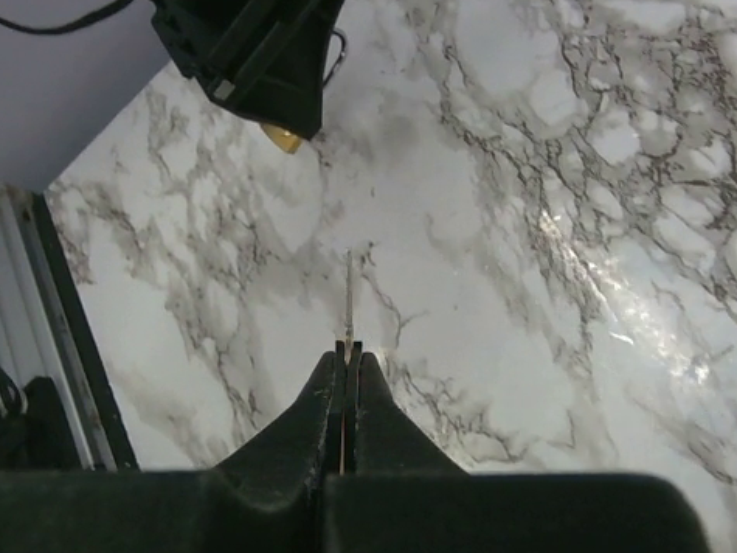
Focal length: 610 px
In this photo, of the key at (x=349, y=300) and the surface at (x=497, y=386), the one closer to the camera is the surface at (x=497, y=386).
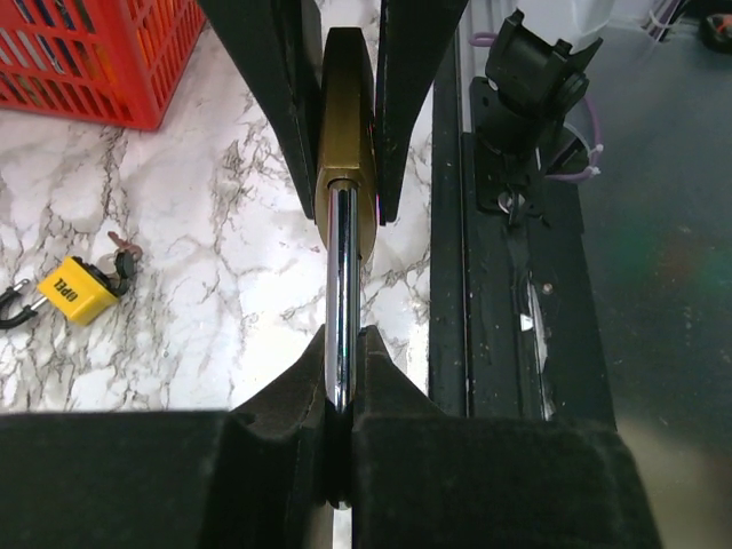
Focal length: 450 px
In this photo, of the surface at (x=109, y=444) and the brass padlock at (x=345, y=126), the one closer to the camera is the surface at (x=109, y=444).
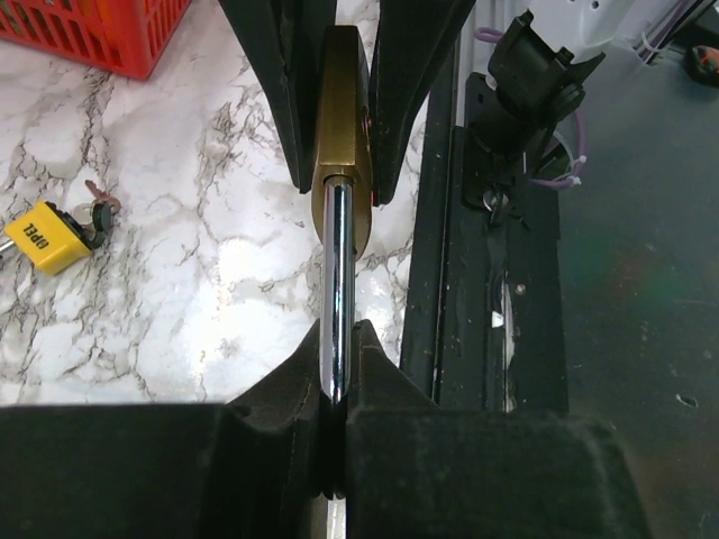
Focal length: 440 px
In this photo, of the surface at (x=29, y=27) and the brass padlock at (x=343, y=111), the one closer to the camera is the brass padlock at (x=343, y=111).
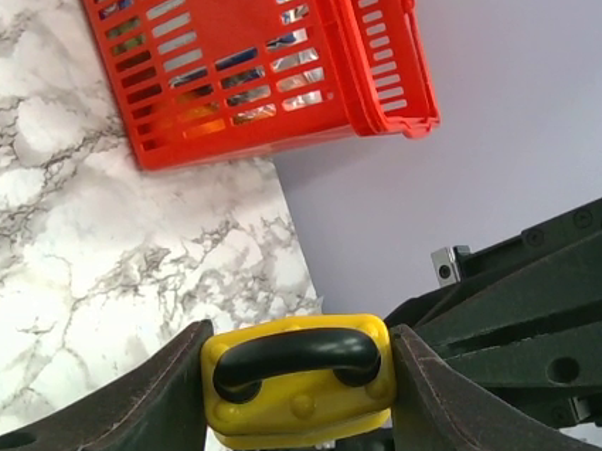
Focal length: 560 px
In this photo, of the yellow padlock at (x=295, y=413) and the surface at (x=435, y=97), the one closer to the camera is the yellow padlock at (x=295, y=413).
